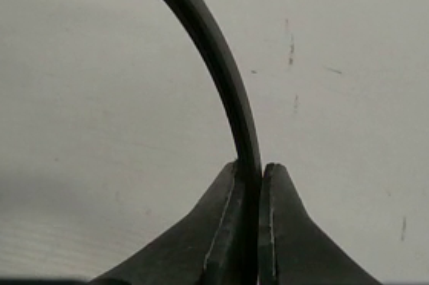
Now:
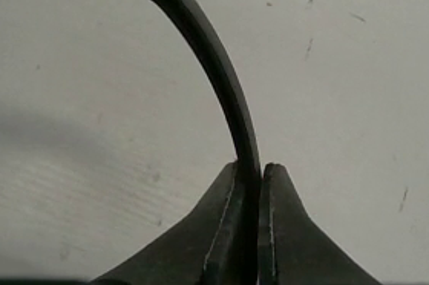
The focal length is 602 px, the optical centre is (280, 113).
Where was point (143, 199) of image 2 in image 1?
hidden
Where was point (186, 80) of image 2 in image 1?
[189, 150]
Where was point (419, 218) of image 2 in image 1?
[420, 244]
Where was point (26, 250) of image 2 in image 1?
out of view
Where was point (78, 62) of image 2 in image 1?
[91, 148]
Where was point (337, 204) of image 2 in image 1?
[343, 243]
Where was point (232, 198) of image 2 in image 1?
on the gripper
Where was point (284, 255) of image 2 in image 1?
on the gripper
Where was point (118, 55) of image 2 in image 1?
[126, 137]
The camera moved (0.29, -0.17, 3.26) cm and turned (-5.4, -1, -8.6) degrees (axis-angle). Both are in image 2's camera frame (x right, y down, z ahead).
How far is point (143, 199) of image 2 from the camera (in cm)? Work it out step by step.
In image 1: hidden, so can't triangulate
Depth by eye ≈ 30.1 cm
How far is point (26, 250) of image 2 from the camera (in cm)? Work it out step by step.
In image 1: out of view, so can't triangulate
Depth by eye ≈ 27.9 cm
